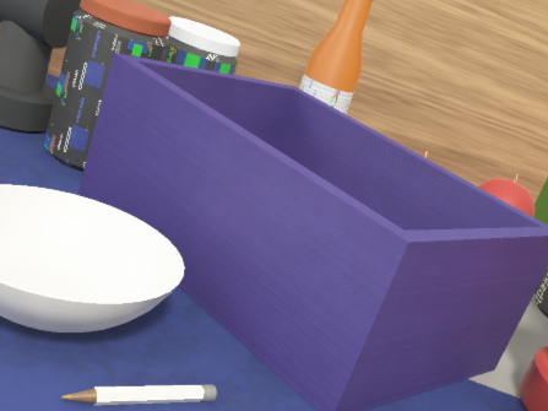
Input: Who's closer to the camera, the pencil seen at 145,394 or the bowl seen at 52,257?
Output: the pencil
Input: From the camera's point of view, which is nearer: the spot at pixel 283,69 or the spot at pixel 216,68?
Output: the spot at pixel 216,68
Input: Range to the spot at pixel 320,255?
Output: ~0.445 m
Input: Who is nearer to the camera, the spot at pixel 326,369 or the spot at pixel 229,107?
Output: the spot at pixel 326,369
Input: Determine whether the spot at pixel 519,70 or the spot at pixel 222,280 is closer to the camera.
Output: the spot at pixel 222,280
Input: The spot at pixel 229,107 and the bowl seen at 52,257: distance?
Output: ~0.234 m
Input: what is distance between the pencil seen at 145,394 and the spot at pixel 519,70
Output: ~0.767 m
